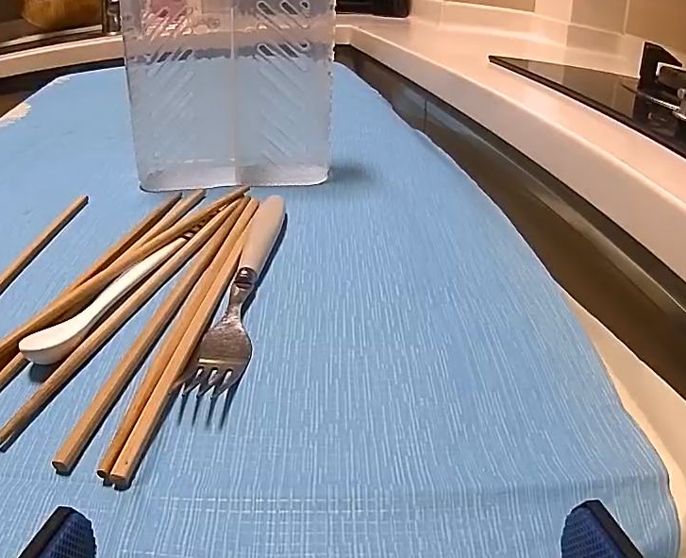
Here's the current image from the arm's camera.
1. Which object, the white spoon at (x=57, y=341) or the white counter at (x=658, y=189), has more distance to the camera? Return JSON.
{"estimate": "white counter"}
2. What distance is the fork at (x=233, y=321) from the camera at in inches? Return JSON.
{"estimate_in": 10.3}
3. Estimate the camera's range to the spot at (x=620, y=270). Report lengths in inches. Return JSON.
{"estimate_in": 14.7}
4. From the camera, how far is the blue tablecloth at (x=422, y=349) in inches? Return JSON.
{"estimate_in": 9.9}
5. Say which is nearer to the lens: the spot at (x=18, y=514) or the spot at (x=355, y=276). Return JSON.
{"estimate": "spot at (x=18, y=514)"}
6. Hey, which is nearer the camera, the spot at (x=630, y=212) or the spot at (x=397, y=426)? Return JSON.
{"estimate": "spot at (x=397, y=426)"}
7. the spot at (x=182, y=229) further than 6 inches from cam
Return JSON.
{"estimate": true}
